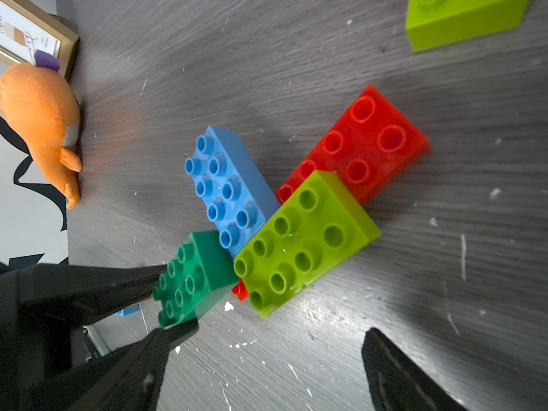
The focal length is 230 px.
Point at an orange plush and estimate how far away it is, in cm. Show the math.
Position in the image: (41, 117)
Edges: (27, 147), (80, 111)
Apparent size = sqrt((80 - 27)**2 + (147 - 111)**2) = 64 px
Real size ~ 10.8 cm
Depth = focal length * real size / apparent size = 230 * 10.8 / 64 = 38.8 cm
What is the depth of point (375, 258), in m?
0.113
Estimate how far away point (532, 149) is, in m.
0.079
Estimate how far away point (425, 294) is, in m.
0.101
